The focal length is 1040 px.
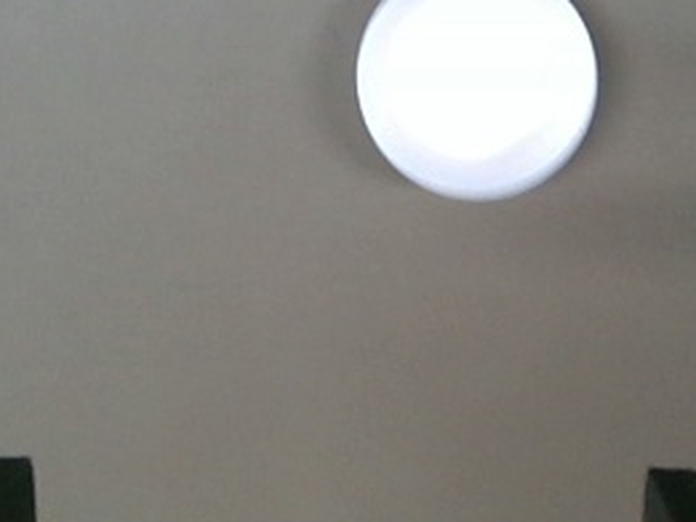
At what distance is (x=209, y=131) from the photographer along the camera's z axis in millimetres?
571

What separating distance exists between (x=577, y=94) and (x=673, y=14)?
0.225 ft

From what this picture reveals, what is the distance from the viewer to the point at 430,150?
0.54 meters

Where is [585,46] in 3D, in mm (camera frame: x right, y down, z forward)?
(121, -110, 515)

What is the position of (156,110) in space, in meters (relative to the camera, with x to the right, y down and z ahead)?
(-0.105, -0.084, 0.571)

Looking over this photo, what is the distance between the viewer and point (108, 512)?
0.64 metres

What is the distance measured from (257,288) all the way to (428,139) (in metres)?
0.13

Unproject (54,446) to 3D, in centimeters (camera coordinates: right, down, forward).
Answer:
(-17.2, 10.7, 63.5)

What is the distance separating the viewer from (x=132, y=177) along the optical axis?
583 mm

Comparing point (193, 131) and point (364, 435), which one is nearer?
point (193, 131)

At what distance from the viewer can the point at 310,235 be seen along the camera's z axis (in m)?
0.58

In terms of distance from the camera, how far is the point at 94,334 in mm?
612

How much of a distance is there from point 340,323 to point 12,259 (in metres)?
0.19

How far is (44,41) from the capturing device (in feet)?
1.86

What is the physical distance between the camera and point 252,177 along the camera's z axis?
0.58m

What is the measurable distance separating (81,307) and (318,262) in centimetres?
14.0

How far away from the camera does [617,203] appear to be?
1.832ft

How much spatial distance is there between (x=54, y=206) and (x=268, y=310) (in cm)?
13.4
